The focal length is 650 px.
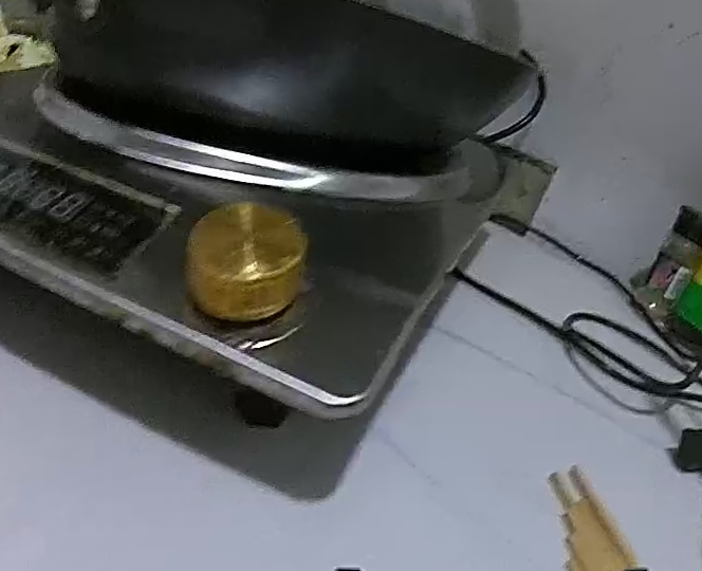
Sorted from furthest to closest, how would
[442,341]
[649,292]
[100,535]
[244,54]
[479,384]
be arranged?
[649,292], [442,341], [479,384], [244,54], [100,535]

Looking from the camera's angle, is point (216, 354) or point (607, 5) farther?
point (607, 5)

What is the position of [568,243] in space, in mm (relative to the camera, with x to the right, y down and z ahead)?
(217, -46, 632)

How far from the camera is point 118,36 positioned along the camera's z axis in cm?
25.7

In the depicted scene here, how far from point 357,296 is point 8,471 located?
5.76 inches

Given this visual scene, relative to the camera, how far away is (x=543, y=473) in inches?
11.65

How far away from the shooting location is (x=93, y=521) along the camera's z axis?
20.4 cm

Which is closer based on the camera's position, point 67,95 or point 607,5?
point 67,95

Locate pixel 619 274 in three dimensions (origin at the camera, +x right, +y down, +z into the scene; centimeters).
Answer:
(27.1, -1.7, 62.4)

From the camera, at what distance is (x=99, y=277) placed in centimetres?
22.2

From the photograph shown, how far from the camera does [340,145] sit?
307mm

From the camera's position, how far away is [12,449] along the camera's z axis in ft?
0.726

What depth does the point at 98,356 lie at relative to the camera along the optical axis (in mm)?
284

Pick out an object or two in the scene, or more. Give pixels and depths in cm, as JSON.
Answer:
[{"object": "bench", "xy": [19, 502], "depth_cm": 20.1}]

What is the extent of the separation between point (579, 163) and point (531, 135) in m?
0.055

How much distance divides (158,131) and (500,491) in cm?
22.9

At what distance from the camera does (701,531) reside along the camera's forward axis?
0.285 metres

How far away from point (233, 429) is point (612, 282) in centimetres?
45.2
